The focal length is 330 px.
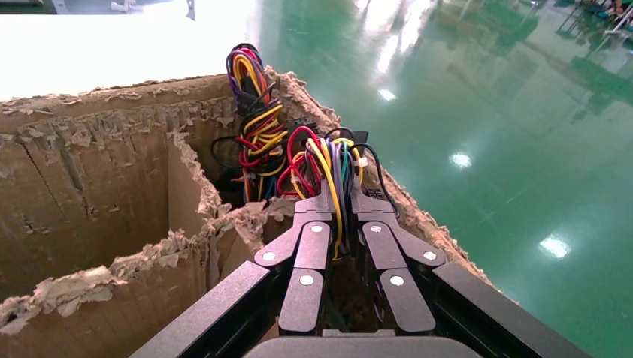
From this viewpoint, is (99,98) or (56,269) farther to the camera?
(56,269)

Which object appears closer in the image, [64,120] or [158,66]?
[64,120]

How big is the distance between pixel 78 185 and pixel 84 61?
0.585 meters

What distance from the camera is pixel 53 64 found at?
0.616m

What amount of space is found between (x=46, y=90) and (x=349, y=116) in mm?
1351

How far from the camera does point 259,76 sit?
7.82 inches

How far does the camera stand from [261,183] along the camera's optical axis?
22.4cm

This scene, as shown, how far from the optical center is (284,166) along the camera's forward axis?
21.6 cm

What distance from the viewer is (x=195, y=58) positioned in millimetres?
722

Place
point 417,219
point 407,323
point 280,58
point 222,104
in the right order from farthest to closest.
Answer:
point 280,58, point 222,104, point 417,219, point 407,323

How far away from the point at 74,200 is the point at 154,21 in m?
0.758

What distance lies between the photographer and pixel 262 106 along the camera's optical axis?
0.204 meters

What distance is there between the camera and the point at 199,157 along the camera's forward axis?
0.236 meters

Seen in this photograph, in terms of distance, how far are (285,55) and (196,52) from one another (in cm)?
141.2

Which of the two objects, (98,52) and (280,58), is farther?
(280,58)

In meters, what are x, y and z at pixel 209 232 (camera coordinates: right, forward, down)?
(-0.049, 0.151, 0.025)

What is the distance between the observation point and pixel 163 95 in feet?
0.661

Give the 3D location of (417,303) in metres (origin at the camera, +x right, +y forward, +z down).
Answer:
(0.025, 0.081, 0.031)

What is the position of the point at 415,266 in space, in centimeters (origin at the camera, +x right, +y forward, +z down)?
(3.0, 9.9, 2.7)

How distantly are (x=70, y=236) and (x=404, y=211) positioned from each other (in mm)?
227

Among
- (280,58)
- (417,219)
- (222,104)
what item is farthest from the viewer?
(280,58)

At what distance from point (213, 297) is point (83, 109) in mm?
157

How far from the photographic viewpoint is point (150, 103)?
19.9 centimetres
